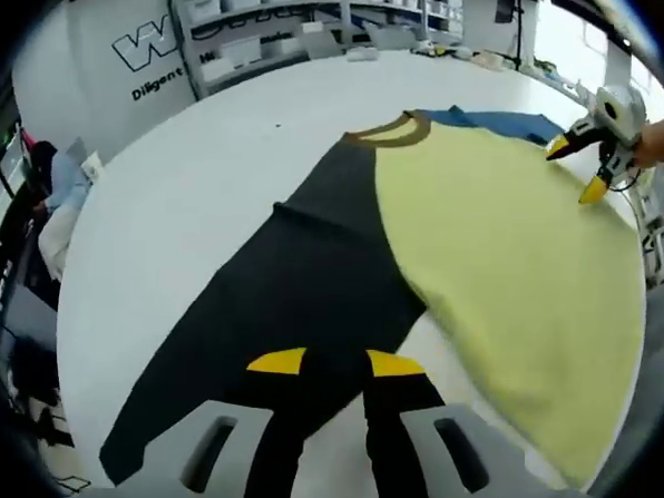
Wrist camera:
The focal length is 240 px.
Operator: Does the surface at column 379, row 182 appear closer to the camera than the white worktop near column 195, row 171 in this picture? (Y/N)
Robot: Y
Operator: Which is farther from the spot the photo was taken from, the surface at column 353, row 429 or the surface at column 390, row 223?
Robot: Looks like the surface at column 390, row 223.
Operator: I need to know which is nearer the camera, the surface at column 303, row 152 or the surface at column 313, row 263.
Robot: the surface at column 313, row 263
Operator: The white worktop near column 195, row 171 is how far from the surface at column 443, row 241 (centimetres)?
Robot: They're about 31.5 cm apart.
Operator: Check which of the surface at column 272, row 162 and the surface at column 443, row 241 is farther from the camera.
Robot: The surface at column 272, row 162 sits farther back.
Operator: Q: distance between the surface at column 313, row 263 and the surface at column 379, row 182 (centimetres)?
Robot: The distance is about 10.0 cm.
